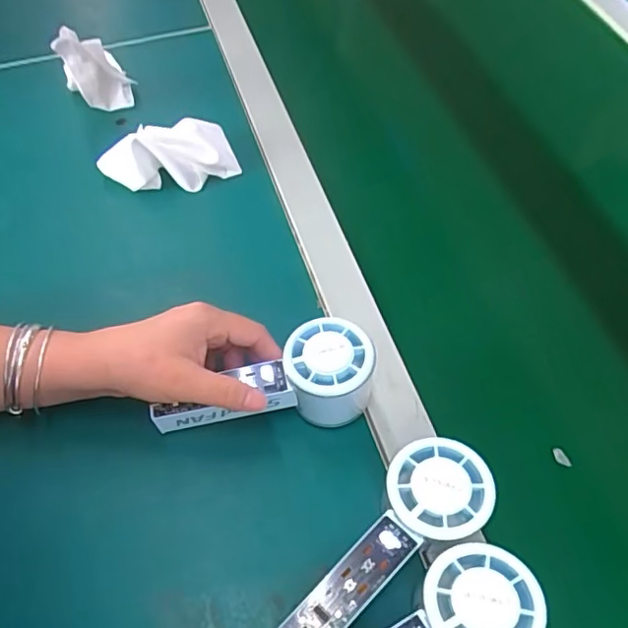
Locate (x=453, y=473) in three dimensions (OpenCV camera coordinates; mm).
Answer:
(77, 91, 312)

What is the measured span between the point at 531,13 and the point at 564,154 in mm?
336

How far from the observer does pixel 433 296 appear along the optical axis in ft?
6.11

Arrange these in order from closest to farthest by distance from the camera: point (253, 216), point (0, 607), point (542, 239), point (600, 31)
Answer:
point (0, 607), point (253, 216), point (600, 31), point (542, 239)

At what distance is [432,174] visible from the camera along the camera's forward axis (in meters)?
1.69

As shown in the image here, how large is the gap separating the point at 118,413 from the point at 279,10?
1.07m

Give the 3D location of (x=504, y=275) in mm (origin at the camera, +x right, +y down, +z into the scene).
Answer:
(559, -103, 1759)

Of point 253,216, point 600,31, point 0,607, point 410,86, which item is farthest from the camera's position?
point 410,86

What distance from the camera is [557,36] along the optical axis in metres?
1.30

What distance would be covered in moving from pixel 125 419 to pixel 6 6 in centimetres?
105.1

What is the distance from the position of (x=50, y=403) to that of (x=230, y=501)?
5.65 inches

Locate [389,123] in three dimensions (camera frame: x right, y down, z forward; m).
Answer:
(0.187, -0.489, 1.561)

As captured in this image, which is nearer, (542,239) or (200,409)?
(200,409)

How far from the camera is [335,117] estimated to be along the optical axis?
154.4 cm

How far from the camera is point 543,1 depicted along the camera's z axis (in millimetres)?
1226

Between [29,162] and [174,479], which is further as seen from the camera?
[29,162]

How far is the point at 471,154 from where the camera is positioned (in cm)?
161.1

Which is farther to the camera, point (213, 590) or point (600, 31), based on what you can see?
point (600, 31)

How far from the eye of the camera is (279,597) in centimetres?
31.6

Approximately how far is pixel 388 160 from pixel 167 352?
143.3 cm

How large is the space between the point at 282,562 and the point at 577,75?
131.6cm

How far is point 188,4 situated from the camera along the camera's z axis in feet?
3.09

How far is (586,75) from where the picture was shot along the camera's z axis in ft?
4.28
